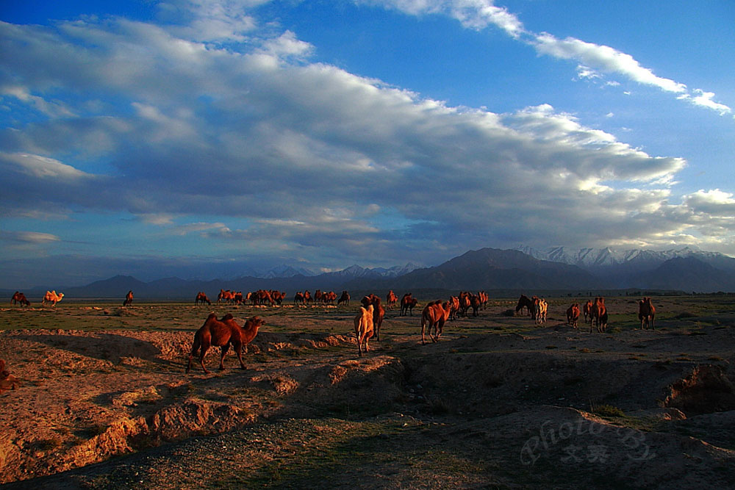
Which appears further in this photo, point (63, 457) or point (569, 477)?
point (63, 457)

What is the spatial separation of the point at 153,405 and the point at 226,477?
5.46 meters

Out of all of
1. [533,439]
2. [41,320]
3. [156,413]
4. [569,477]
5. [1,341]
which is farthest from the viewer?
[41,320]

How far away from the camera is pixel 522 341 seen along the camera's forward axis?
22672 mm

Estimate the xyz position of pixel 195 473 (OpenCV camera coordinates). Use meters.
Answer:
(-3.01, 4.01, 7.94)

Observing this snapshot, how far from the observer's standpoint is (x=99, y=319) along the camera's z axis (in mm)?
30328

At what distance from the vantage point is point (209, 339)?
1590 cm

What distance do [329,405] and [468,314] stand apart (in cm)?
3558

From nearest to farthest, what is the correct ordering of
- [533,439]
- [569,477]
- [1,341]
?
1. [569,477]
2. [533,439]
3. [1,341]

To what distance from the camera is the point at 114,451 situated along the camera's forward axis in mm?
10016

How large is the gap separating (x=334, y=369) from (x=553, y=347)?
11221 millimetres

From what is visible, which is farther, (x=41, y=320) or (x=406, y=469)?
(x=41, y=320)

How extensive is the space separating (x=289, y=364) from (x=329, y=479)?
10.2 m

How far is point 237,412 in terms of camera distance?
12.0 meters

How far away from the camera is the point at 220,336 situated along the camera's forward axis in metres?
16.2

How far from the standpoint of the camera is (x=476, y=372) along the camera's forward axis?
674 inches

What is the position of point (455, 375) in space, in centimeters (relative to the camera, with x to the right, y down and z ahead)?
(334, 494, 1720)

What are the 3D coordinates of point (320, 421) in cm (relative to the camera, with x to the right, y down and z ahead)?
(-121, 450, 1156)

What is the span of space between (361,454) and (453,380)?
8663 mm

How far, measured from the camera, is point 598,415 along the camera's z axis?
34.1ft

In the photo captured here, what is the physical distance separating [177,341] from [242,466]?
1214 cm

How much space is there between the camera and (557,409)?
1021cm
